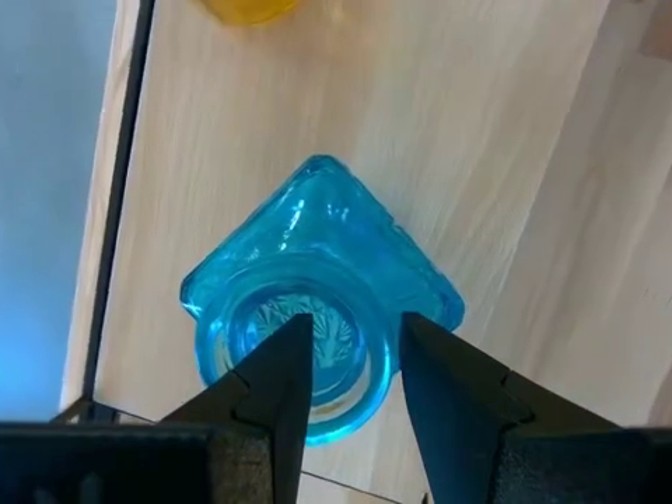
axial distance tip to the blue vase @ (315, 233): 1.1 centimetres.
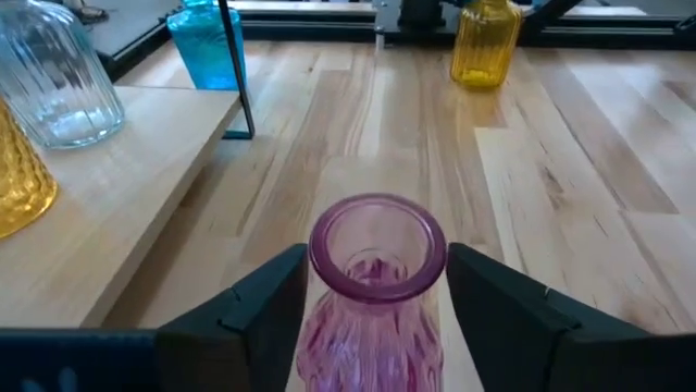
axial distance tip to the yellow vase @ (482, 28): 29.0 centimetres.
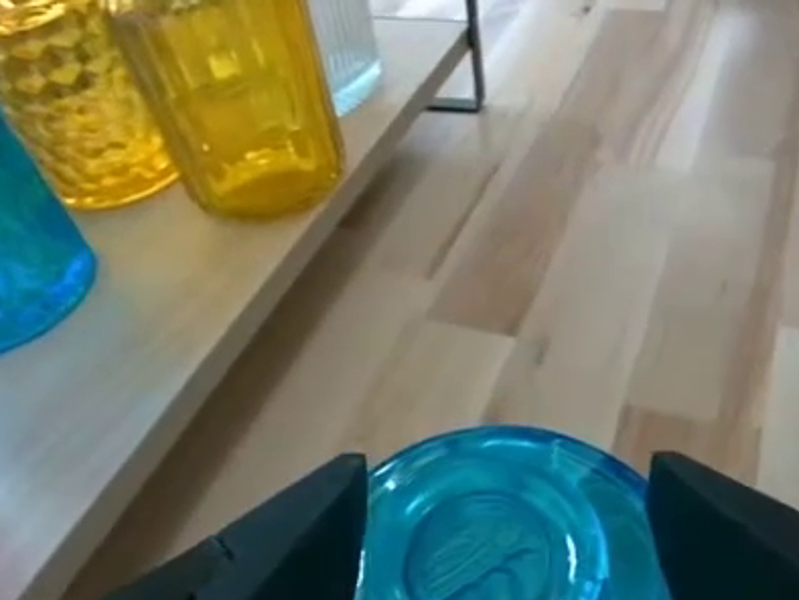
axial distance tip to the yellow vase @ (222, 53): 12.9 centimetres.
